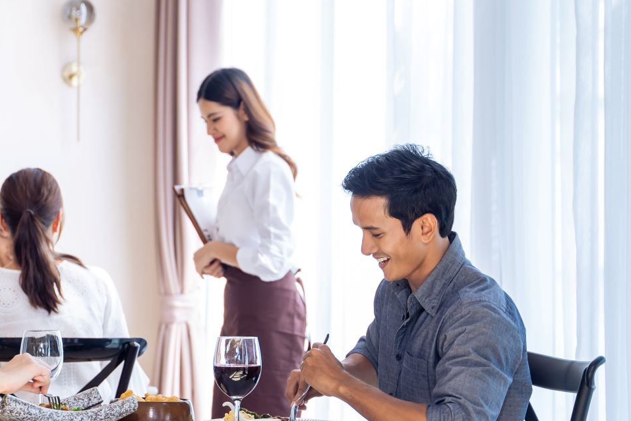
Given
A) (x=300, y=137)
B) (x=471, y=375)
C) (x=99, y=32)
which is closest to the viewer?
(x=471, y=375)

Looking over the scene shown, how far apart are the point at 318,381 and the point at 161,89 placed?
320 centimetres

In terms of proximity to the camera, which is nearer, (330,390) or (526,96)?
(330,390)

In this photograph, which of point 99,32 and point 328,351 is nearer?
point 328,351

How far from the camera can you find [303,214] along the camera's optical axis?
14.0ft

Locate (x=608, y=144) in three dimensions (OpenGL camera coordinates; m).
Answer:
(0.63, 0.14, -2.67)

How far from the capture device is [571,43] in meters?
2.82

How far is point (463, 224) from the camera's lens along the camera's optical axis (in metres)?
3.16

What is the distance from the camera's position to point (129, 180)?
520 centimetres

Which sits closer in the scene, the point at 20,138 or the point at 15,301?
the point at 15,301

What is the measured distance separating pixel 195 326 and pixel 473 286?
115 inches

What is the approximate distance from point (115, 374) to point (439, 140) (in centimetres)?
116

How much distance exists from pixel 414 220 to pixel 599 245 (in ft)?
2.42

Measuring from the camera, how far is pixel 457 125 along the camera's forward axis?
320cm

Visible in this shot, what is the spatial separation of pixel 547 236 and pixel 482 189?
22 cm

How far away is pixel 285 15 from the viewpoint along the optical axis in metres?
4.49

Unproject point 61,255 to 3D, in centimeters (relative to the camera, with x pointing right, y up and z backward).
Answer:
(-68, -12, -315)

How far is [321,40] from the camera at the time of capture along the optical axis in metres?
4.13

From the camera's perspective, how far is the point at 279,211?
143 inches

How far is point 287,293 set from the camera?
3700 millimetres

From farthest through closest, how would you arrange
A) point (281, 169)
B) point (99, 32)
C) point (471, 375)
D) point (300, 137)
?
point (99, 32) → point (300, 137) → point (281, 169) → point (471, 375)

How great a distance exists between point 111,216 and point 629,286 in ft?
9.85

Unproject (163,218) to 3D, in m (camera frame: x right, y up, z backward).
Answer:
(-0.64, -0.03, -4.96)
